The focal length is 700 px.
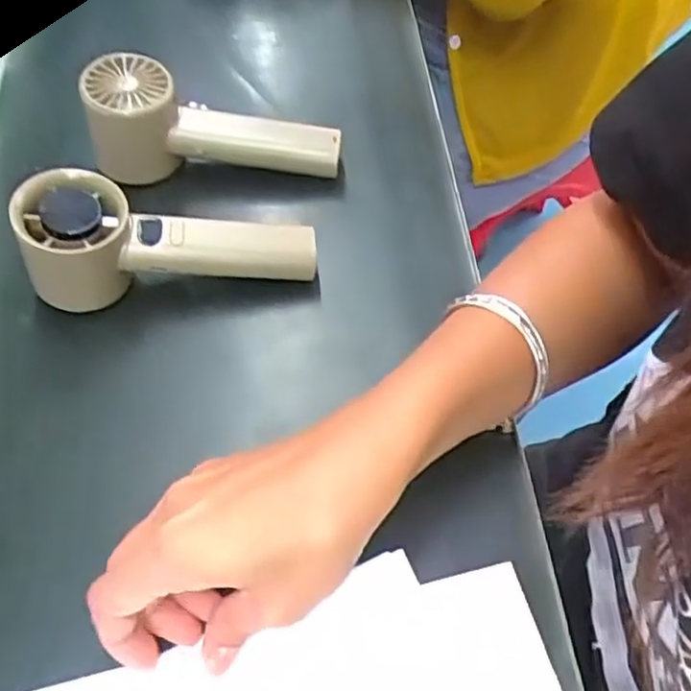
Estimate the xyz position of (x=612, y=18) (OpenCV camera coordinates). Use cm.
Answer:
(26.3, -32.1, 68.9)

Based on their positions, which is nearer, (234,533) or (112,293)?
(234,533)

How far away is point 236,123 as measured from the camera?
0.444 m

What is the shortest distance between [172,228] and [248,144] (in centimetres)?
9.0

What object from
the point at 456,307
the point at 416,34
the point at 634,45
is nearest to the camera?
the point at 456,307

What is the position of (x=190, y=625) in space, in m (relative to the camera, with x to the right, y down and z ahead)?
(-0.067, 0.121, 0.303)

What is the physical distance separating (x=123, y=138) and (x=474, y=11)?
343mm

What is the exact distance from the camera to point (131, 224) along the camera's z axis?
382mm

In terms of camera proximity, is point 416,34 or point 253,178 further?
point 416,34

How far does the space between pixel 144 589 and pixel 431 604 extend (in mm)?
128

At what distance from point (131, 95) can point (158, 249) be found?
0.349 ft

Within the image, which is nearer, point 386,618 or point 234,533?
point 234,533

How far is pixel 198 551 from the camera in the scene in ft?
0.846

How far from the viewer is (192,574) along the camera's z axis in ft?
0.852

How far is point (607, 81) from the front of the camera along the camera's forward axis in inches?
30.63

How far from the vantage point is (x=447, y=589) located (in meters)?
0.320

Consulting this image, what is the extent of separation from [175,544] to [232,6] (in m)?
0.590

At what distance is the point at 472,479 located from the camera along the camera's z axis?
34.8cm

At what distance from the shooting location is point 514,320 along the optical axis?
318 millimetres

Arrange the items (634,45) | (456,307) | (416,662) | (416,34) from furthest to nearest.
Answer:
(634,45), (416,34), (456,307), (416,662)

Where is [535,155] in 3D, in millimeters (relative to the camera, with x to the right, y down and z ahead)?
(207, -207, 766)

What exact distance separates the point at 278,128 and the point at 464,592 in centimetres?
29.6

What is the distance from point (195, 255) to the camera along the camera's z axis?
0.389 m
